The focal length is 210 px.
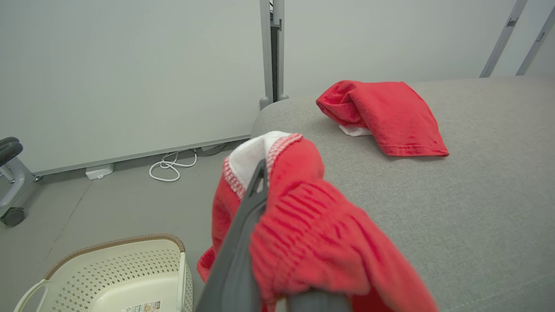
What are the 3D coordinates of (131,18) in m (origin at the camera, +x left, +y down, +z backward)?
(0.400, -0.380, -0.563)

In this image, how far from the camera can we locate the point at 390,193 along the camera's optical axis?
272 mm

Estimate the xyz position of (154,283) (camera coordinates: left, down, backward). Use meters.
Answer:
(0.298, 0.318, -0.508)

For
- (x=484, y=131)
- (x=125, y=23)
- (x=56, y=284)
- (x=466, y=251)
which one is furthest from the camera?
(x=125, y=23)

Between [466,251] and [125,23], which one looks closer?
[466,251]

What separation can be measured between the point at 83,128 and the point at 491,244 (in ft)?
3.438

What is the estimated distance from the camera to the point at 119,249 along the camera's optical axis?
455mm

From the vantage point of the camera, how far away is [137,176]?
83.1cm

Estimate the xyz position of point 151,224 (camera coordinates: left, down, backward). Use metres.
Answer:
(0.390, 0.219, -0.659)

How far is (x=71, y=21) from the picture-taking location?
0.528m

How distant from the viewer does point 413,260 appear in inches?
8.53

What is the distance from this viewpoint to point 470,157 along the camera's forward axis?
0.310 meters

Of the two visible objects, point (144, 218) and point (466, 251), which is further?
point (144, 218)

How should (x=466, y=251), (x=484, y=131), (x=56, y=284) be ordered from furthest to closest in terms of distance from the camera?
(x=56, y=284)
(x=484, y=131)
(x=466, y=251)

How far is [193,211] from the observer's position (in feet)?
2.275

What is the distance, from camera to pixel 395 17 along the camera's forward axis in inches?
28.73

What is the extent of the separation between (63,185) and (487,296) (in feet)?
3.981

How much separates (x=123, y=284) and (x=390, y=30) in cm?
114.4

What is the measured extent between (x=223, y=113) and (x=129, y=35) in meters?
0.364

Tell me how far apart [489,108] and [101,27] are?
3.220 ft

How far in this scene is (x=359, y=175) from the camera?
0.982ft

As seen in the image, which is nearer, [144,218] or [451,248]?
[451,248]

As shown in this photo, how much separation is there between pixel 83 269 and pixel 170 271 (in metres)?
0.184
